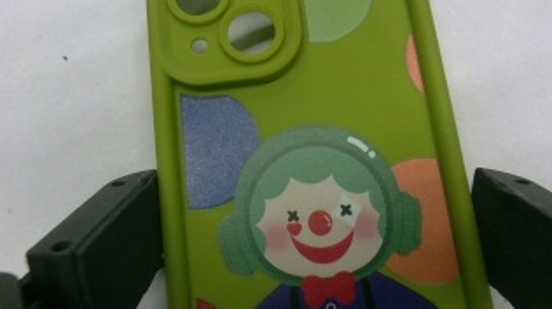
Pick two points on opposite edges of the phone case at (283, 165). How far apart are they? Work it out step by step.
Actual span ≈ 7.0 cm
Edge pixels: (158, 175), (460, 152)
Span in pixels = √((460 − 158)² + (175 − 152)²) = 303 px
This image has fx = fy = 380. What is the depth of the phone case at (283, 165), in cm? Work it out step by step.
Distance from the camera = focal length × actual span ÷ span in pixels = 380 × 7.0 ÷ 303 = 8.8 cm
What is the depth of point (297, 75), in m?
0.091
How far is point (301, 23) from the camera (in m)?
0.092
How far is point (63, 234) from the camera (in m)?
0.064
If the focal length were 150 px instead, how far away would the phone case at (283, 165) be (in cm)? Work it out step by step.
Distance from the camera = focal length × actual span ÷ span in pixels = 150 × 7.0 ÷ 303 = 3.5 cm
